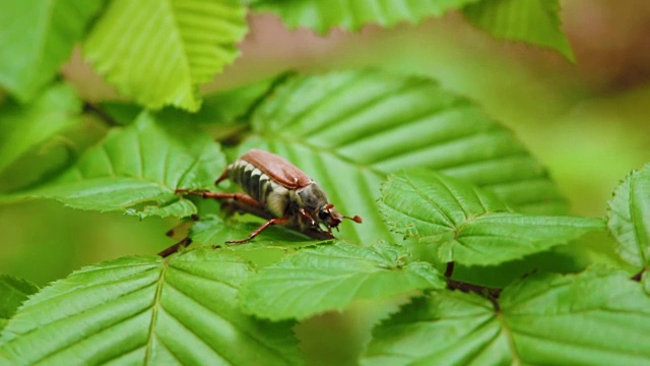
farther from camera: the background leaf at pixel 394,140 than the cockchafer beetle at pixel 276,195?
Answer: Yes.
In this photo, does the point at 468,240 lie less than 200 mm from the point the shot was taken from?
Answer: Yes.
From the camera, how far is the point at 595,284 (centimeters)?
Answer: Around 14.5 cm.
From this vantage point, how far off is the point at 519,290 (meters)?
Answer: Around 0.149 m.
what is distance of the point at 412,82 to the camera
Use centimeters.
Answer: Around 22.5 cm.
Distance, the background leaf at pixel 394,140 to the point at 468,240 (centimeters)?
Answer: Around 6.4 cm.
